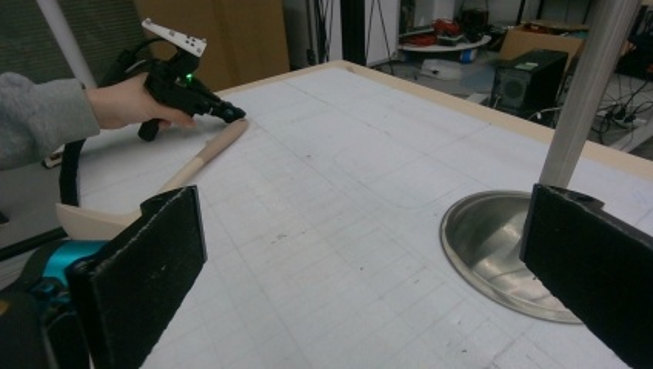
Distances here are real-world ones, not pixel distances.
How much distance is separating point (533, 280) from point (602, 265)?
8.43 inches

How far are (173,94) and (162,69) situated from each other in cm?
3.3

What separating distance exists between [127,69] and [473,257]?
19.22 inches

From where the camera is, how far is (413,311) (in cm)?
23.9

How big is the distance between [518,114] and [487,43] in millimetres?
1812

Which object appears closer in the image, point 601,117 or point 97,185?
point 97,185

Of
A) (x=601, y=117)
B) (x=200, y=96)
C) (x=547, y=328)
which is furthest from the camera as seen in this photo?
(x=601, y=117)

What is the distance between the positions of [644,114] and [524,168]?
80.34 inches

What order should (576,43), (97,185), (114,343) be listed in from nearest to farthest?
(114,343) < (97,185) < (576,43)

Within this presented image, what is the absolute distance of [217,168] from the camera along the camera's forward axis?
1.400ft

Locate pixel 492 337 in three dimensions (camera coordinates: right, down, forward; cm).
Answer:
(10.9, 10.2, 21.9)

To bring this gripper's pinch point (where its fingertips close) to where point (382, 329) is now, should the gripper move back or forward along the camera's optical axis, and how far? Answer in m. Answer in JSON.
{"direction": "forward", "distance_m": 0.117}

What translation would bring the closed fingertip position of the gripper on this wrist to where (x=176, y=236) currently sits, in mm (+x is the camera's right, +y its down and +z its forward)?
(-42, 5, -38)

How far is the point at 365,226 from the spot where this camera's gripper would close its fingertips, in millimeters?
209

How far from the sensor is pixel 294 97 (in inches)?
24.15

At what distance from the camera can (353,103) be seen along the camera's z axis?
22.39 inches

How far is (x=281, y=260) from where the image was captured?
289mm

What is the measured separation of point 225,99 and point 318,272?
0.470 meters

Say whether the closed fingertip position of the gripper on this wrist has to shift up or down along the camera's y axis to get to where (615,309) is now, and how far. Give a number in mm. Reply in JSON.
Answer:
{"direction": "down", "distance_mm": 18}

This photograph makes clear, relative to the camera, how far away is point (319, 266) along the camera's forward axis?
11.05 inches

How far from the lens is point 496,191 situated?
339mm

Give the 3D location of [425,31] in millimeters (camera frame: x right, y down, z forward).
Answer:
(883, -1351, 2952)

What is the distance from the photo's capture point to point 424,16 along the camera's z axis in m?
3.091

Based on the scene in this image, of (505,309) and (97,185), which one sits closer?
(505,309)

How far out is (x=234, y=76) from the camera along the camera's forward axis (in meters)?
1.969

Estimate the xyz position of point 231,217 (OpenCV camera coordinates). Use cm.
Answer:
(-9.7, 3.5, 34.3)

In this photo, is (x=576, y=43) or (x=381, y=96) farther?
(x=576, y=43)
